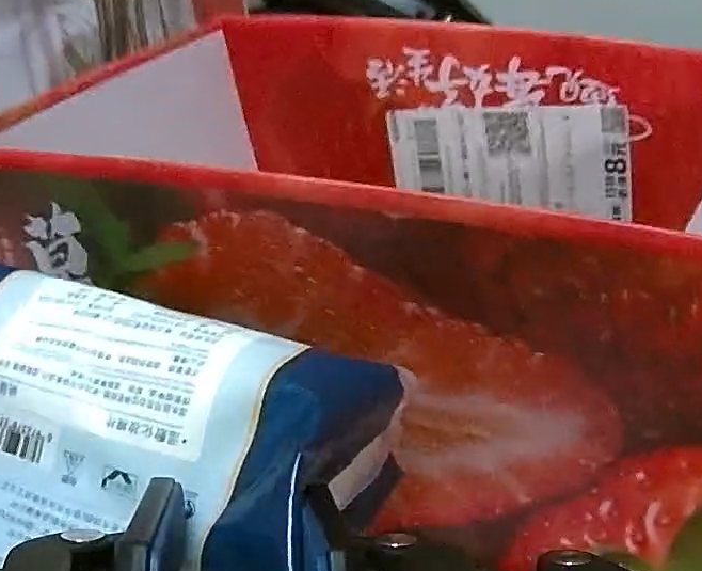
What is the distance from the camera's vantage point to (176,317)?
17.6cm

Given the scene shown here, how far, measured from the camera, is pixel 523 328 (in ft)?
0.67

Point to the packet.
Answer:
(128, 393)

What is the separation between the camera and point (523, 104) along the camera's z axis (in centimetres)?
39.9

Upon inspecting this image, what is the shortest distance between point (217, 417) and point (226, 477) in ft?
0.04

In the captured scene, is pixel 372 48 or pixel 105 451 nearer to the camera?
pixel 105 451

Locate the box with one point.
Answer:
(544, 316)

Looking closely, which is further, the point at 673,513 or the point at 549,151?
the point at 549,151

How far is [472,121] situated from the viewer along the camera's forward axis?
1.356 feet

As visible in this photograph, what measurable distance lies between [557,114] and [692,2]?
82.3 cm

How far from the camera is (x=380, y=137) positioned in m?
0.44

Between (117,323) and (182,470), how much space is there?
1.86 inches

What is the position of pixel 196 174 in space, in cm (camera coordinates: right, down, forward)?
(-4.3, -3.2, 22.2)

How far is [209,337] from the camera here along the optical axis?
165mm

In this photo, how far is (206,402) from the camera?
155mm

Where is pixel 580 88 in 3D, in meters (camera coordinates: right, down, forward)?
(0.118, -0.099, 0.384)

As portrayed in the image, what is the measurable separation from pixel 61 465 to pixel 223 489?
4.0 cm

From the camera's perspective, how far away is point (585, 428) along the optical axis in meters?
0.21

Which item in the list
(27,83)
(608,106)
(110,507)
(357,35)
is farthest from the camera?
(27,83)
